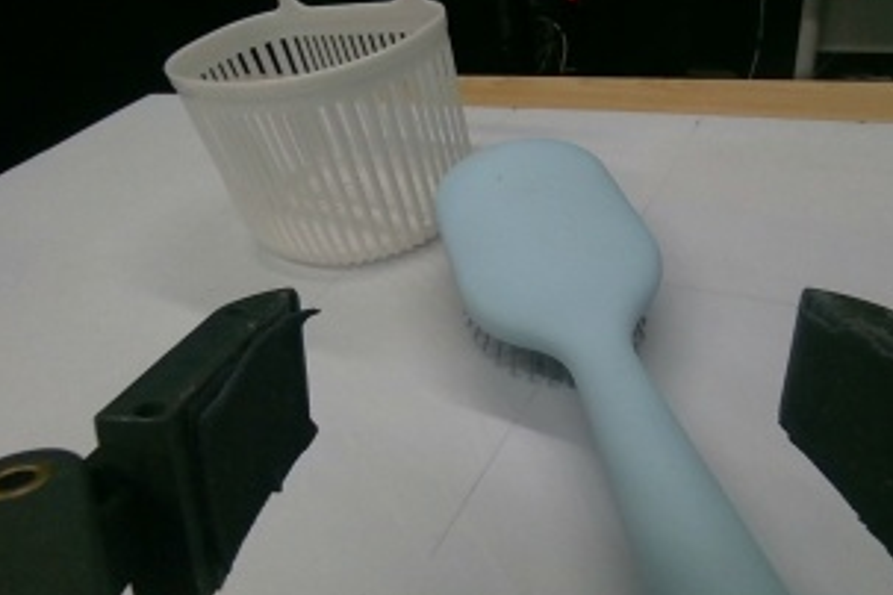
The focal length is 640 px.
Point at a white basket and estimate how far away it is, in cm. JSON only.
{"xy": [313, 86], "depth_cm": 24.0}
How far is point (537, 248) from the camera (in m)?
0.22
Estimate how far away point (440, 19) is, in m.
0.26
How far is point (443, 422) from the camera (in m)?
0.22
